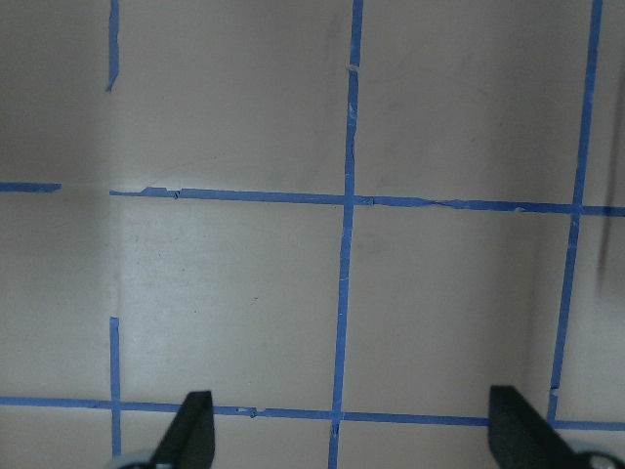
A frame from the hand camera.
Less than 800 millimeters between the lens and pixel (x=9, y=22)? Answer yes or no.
Yes.
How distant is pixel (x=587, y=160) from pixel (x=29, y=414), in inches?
Somewhere around 26.2 inches.
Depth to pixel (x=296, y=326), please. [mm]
492 millimeters from the camera.
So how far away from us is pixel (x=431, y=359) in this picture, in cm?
49.5 centimeters or so.
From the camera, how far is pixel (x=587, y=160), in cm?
Around 46.6 centimeters.
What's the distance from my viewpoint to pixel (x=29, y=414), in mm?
About 508 millimeters from the camera.
